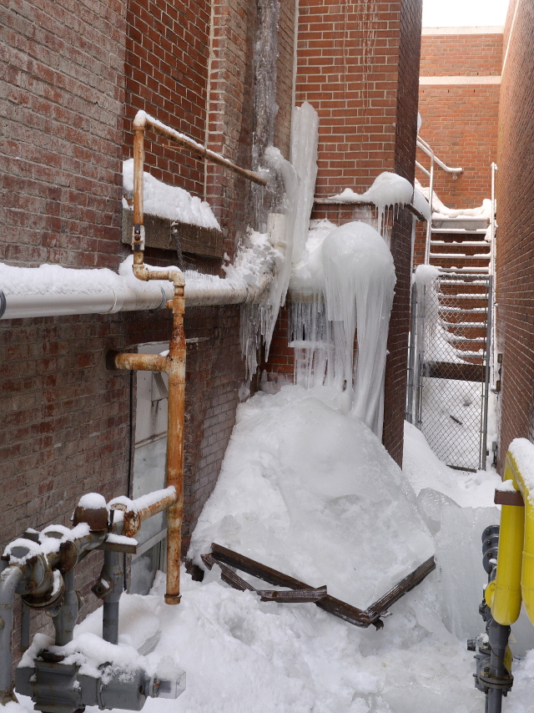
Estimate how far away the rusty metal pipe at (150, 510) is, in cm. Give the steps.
Endpoints: (122, 531), (174, 487)
Actual size ≈ 32.6 cm
Size in pixels = √((174 - 122)² + (531 - 487)²) = 68 px
Focal length ≈ 800 px
Depth = focal length × actual size / size in pixels = 800 × 32.6 / 68 = 383.5 cm
